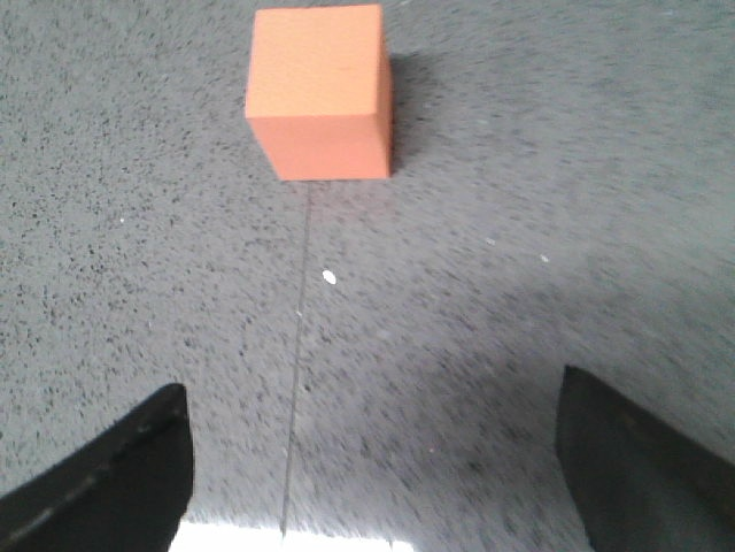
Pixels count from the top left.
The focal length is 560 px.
> L/R offset to the orange cube from the tips? Roughly is fine. Reply in plain English.
Relative to the jaws, the side-to-side position of the orange cube is 1 in to the left.
> Up-down offset from the TCP line to the orange cube, per the wrist camera? Roughly is fine. Reply in plain English.
To line the gripper up with the orange cube in its own frame, it must move 2 in up.
> The orange cube: still ahead of the fingertips after they advance 10 in in the direction they face? Reply YES or NO.
NO
